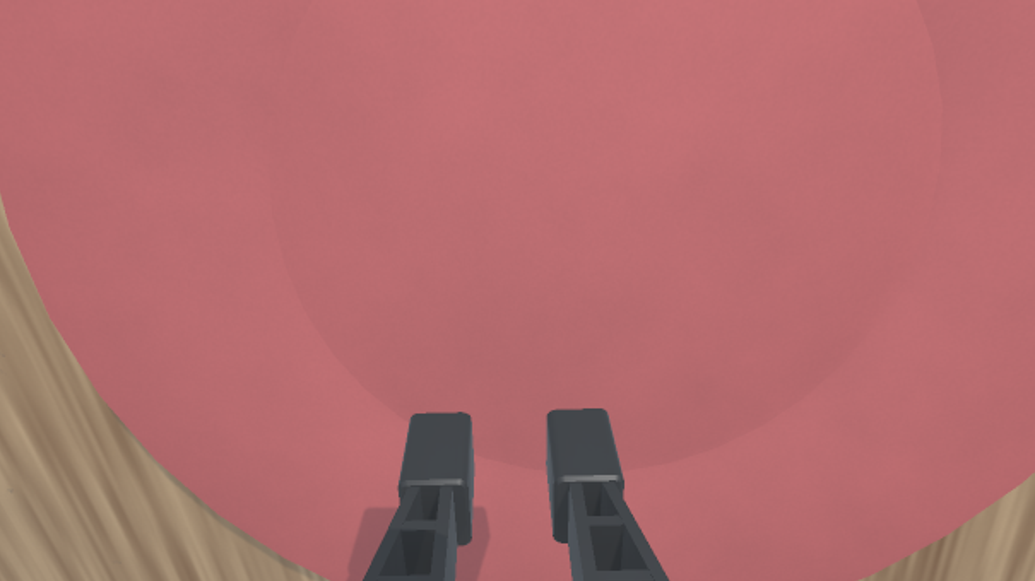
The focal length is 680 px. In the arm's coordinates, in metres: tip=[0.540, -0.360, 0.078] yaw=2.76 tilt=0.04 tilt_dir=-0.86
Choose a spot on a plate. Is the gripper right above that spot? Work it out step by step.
Plate: at (543, 226)
Going straight down, the gripper lands at: (515, 278)
Offset right in the image ≈ 0.006 m
Offset up in the image ≈ 0.012 m
Image right, in the arm's axes = (cos(yaw), sin(yaw)) = (cos(2.76), sin(2.76)) = (-0.928, 0.372)
Image up, in the arm's axes = (-sin(yaw), cos(yaw)) = (-0.372, -0.928)
Move = offset right × image right + offset up × image up = 0.006 × (-0.928, 0.372) + 0.012 × (-0.372, -0.928) = (-0.010, -0.009) m
Target = tip + move = (0.540, -0.360) + (-0.010, -0.009) = (0.530, -0.369) m
Distance to move = √((-0.010)² + (-0.009)²) = 0.013 m
Lined up (within 0.02 m)? 0.013 < 0.02, so yes
